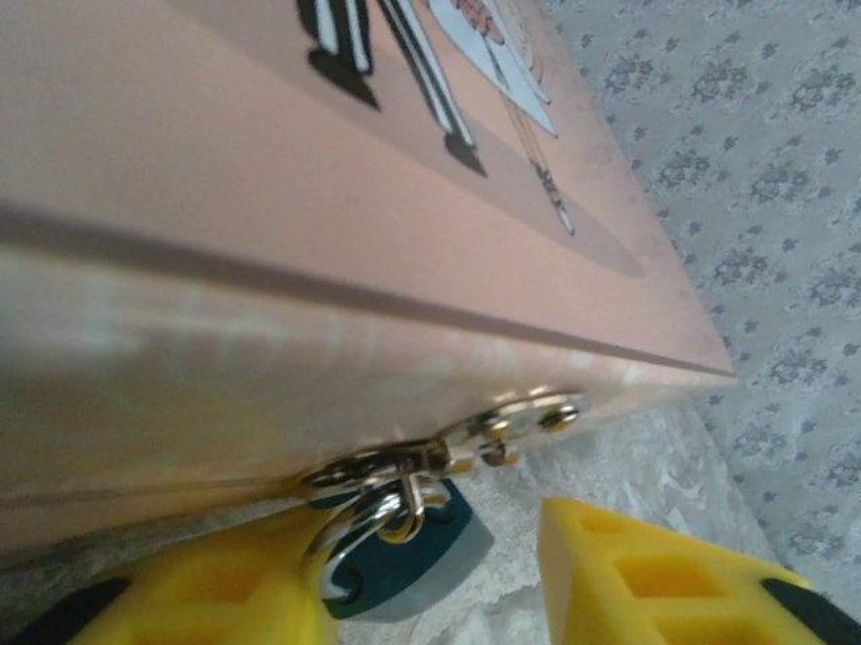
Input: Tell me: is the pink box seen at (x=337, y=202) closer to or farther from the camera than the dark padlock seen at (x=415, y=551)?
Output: closer
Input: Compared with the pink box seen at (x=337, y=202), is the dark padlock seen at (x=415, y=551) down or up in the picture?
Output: down
